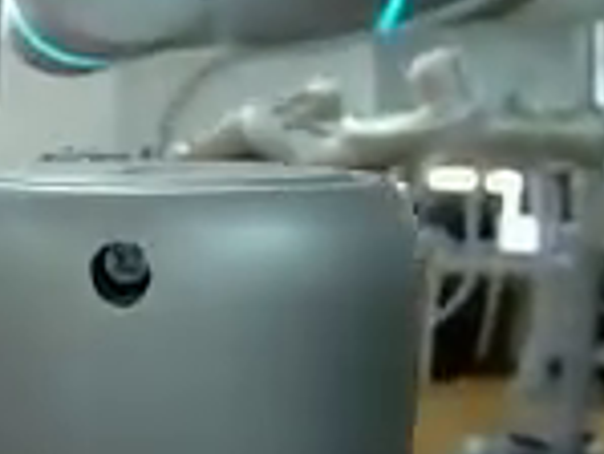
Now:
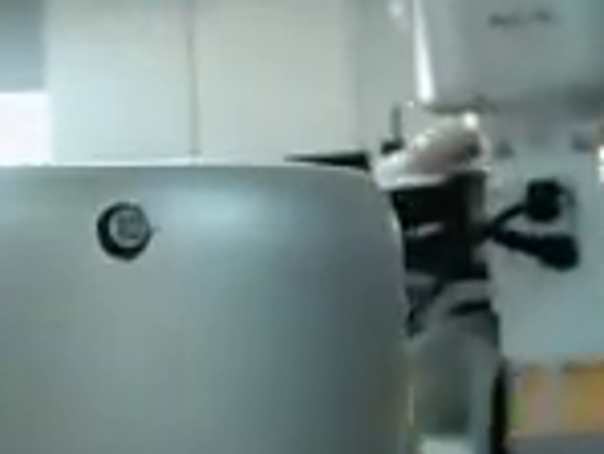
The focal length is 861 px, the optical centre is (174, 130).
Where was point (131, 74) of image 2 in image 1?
out of view
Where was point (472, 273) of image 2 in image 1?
hidden
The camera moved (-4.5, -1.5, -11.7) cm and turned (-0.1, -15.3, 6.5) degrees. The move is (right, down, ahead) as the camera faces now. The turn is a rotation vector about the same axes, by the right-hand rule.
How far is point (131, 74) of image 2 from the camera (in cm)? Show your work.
Same point in image 1: out of view, so can't triangulate
Depth ≈ 539.1 cm
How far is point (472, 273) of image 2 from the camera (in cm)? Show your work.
Same point in image 1: hidden, so can't triangulate
Depth ≈ 29.8 cm
